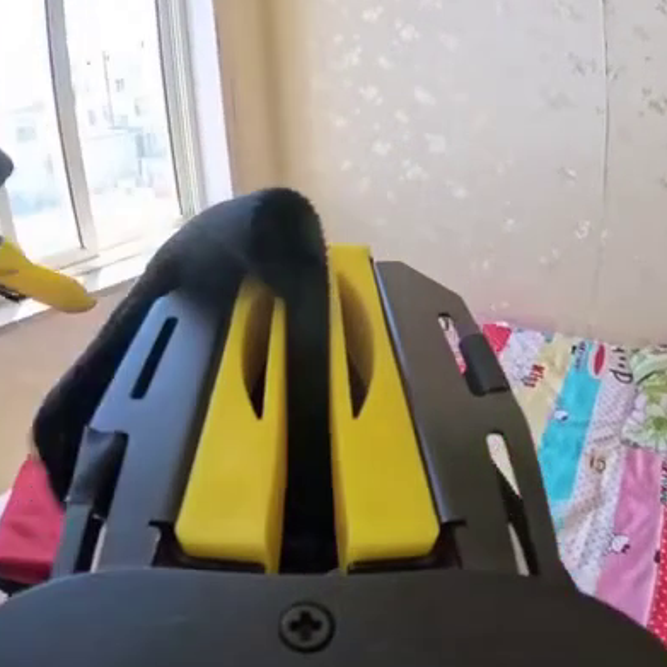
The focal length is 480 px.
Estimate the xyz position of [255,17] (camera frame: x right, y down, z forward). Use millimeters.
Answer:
(-345, -1424, 1846)

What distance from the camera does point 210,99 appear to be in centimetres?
183.6

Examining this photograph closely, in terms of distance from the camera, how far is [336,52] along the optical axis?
1802 mm

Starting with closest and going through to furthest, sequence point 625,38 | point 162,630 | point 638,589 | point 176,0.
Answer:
1. point 162,630
2. point 638,589
3. point 625,38
4. point 176,0

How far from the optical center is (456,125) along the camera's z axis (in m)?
1.66

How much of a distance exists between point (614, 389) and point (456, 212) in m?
0.87

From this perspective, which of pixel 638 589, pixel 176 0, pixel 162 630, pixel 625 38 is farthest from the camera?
pixel 176 0

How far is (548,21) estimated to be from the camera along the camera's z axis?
132.9 centimetres

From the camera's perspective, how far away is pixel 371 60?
5.701ft

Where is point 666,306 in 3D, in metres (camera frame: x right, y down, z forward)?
(1.170, -0.056, 1.467)

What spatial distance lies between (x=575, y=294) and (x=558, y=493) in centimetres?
89.2

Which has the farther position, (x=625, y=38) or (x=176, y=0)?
(x=176, y=0)

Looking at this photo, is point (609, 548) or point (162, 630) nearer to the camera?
point (162, 630)

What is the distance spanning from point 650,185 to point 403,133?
0.96m

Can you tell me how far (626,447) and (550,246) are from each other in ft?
2.60

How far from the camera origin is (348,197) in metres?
2.04

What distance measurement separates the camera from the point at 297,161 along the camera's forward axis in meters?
2.11

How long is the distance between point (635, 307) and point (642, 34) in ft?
3.05

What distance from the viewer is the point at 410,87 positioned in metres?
1.70

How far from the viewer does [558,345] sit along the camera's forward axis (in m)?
1.62

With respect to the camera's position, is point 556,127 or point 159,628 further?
point 556,127

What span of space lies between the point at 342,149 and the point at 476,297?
2.793 ft

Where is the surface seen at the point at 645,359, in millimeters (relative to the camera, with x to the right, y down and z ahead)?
(1043, 117, 1430)
